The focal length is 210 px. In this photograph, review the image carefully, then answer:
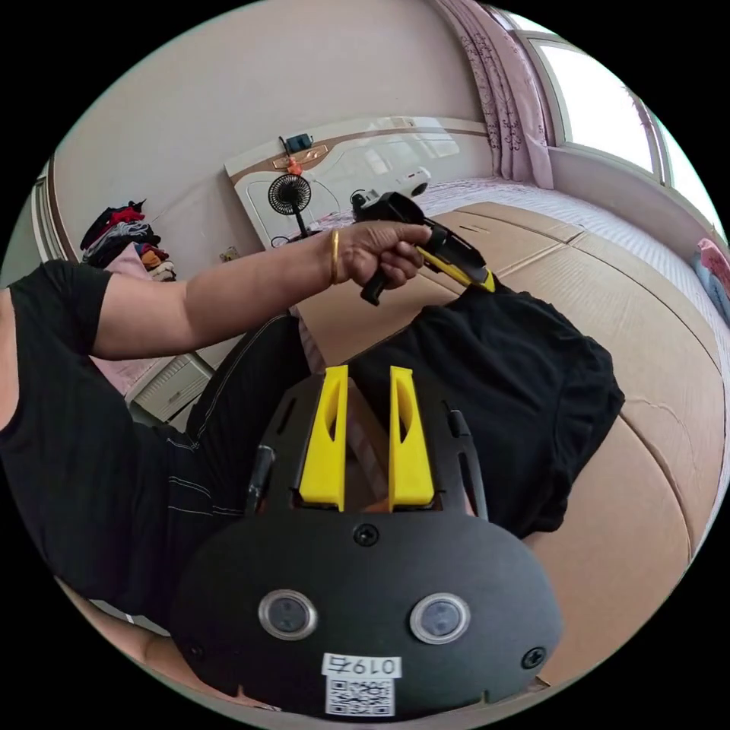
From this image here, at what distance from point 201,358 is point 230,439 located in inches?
38.96

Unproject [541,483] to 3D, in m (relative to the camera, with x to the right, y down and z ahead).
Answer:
(0.146, 0.092, 0.125)

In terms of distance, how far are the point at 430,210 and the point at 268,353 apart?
1.011 meters

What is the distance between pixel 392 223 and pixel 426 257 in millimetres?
60

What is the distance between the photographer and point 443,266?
24.1 cm

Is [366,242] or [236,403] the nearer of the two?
[366,242]

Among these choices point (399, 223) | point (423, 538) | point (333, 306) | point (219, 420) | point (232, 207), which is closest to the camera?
point (423, 538)

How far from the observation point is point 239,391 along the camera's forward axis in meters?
0.383

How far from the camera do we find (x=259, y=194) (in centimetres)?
87.6

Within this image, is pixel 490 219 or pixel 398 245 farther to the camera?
pixel 490 219

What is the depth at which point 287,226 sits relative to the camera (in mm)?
1048

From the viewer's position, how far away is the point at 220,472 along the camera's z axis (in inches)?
12.27

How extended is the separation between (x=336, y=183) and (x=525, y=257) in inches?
47.37

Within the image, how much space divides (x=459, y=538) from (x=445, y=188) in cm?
186.4

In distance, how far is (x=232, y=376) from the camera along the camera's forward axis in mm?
395

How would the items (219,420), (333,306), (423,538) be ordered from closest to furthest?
(423,538)
(219,420)
(333,306)

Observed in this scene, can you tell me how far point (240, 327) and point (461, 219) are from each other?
88.0 centimetres

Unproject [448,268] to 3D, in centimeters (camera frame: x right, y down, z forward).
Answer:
(10.7, -13.3, 24.3)

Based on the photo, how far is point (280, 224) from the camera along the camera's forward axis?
1026 millimetres

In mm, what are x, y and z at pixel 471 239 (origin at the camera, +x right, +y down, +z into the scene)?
(320, -400, 526)

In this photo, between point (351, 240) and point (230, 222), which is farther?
point (230, 222)

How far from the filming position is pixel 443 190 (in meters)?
1.110

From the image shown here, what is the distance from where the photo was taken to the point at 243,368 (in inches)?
15.86
